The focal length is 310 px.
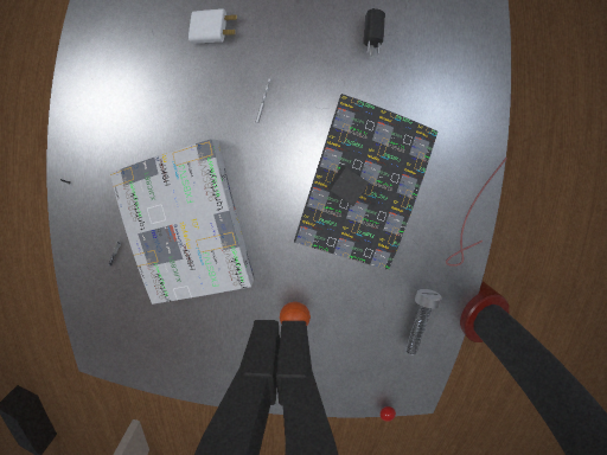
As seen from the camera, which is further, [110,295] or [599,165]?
[599,165]

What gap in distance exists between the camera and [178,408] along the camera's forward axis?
5.325 ft

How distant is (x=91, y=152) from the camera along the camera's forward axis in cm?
38.2

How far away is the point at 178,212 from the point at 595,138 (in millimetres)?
2189

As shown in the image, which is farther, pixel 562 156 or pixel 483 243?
pixel 562 156

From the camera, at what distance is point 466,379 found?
62.61 inches

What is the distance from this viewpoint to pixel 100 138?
1.239 ft

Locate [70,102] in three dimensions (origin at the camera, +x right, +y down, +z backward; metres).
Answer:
(-0.363, -0.195, -0.362)

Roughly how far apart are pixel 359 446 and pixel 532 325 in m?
1.375

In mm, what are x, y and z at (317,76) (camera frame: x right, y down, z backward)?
(17, -193, -365)

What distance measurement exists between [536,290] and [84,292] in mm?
2048

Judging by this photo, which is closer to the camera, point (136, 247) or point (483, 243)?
point (136, 247)

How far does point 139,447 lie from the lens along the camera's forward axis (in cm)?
159.4

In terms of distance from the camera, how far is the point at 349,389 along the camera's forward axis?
476mm

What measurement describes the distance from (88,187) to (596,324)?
2943 millimetres

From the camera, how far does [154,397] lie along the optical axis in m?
1.607

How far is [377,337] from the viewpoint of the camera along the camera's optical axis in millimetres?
452
